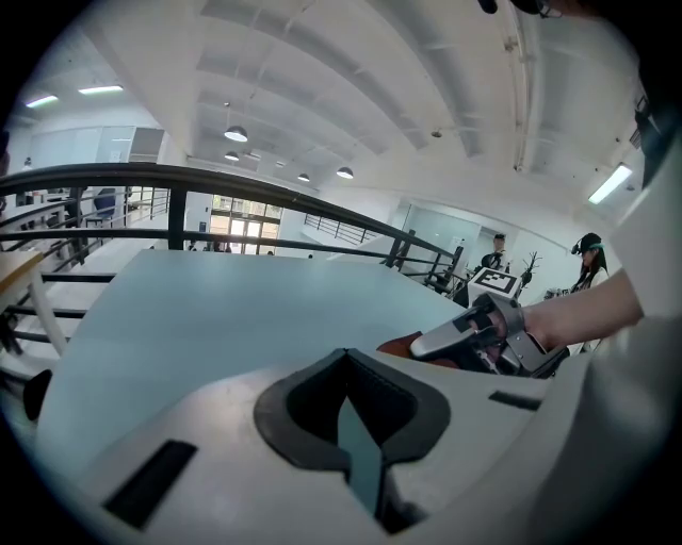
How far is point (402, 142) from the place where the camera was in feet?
12.128

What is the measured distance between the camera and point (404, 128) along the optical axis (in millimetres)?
3022

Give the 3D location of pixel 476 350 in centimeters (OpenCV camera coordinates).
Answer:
(15.9, 9.7, 14.5)

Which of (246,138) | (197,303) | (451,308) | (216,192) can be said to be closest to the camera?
(197,303)

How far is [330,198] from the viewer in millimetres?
6268

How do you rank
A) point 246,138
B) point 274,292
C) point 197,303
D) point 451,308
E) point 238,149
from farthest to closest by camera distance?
point 238,149 → point 246,138 → point 451,308 → point 274,292 → point 197,303

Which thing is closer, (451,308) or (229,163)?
(451,308)

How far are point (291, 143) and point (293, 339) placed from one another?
6.221 meters

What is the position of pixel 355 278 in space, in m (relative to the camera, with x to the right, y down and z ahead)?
(0.054, 0.038, 0.651)

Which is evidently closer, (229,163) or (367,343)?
(367,343)

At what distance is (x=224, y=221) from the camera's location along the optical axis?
5.386 metres

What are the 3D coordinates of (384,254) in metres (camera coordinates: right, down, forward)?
(0.352, -0.119, 1.314)

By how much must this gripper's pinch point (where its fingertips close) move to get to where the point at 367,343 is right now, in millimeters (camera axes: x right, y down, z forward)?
(40, 90, 181)

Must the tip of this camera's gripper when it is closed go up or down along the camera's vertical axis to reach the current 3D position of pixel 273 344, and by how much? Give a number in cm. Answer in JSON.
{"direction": "down", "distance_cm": 6.3}

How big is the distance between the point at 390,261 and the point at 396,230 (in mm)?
293

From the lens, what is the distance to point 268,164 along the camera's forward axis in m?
5.038

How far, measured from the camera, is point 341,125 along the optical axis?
3440 millimetres

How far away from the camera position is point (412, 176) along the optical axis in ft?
13.015

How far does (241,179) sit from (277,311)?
0.508 metres

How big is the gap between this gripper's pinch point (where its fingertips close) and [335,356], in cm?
1.9

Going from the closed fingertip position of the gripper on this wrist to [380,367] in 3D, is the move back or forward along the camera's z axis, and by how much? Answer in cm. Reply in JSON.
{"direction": "back", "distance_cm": 3.2}

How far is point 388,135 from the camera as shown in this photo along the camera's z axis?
11.775 ft

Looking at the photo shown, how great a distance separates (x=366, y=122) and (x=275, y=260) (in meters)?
4.664

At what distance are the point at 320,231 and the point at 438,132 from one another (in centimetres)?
524.4

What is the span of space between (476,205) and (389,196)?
8.428ft

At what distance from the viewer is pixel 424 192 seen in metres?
3.827

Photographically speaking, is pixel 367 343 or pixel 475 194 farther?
pixel 475 194
